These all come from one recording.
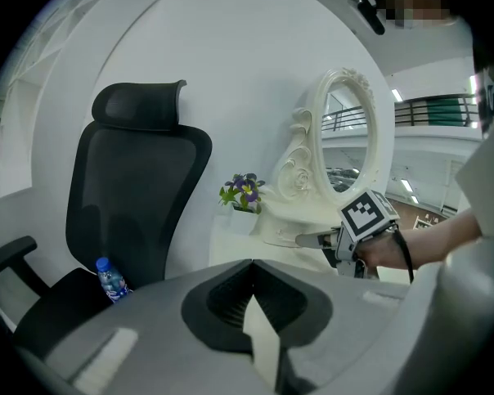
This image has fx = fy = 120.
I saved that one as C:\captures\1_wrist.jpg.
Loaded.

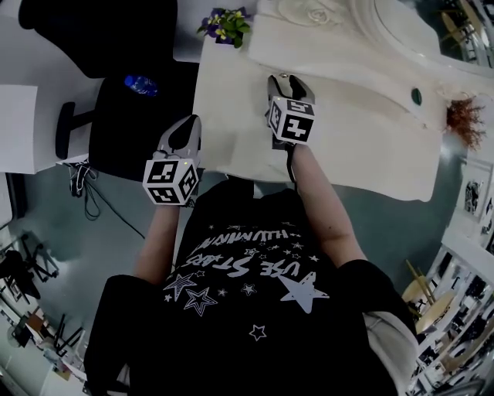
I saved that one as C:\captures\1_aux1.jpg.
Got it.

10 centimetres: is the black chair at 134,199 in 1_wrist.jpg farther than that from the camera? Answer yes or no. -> Yes
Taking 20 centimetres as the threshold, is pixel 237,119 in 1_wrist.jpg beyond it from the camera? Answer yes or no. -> Yes
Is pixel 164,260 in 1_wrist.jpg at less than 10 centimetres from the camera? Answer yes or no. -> No
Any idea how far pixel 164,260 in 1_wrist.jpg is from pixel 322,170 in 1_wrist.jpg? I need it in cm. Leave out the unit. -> 56.3
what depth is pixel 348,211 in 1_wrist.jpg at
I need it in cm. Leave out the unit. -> 16.4
